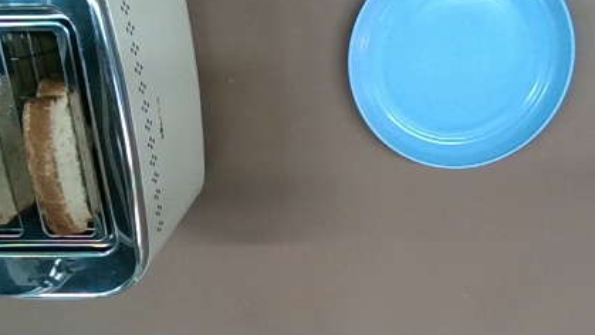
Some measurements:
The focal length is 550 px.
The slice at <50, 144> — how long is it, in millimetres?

~100 millimetres

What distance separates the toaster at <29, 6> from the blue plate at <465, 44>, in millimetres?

~343 millimetres

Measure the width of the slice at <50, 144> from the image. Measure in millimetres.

~32 millimetres

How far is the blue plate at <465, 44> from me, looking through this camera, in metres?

~0.494 metres

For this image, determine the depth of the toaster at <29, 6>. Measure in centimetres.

~32.1 centimetres

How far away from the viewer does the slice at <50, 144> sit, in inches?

~12.9 inches

